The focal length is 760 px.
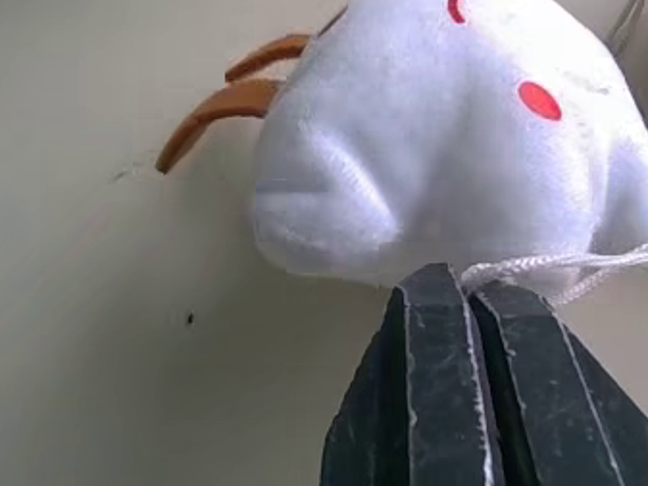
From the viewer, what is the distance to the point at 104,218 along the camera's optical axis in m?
0.162

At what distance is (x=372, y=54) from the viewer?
4.63 inches

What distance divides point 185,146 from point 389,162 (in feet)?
0.208

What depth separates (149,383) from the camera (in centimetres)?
14.0

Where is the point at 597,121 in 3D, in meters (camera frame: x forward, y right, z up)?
(0.111, 0.042, 0.018)

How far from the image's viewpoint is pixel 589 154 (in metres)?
0.109

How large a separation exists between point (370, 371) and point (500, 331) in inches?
0.61

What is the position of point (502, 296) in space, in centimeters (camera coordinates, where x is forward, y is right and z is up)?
(9.6, 2.3, -0.7)

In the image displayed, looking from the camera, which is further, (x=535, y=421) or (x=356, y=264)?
(x=356, y=264)

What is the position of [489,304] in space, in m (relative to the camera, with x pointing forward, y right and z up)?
(0.092, 0.020, -0.008)

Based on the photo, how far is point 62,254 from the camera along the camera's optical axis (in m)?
0.160

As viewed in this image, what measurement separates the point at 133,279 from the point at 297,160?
0.180ft

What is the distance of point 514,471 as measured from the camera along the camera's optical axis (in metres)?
0.062

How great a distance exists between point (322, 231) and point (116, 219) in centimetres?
6.6

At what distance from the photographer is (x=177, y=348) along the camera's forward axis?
14.2cm

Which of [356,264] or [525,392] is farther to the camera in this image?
[356,264]

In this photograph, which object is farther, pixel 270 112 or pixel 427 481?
pixel 270 112

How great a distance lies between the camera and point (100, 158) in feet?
0.558

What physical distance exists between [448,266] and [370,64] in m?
0.035

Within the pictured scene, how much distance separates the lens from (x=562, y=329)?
0.266 ft

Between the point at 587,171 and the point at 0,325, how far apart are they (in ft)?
0.374
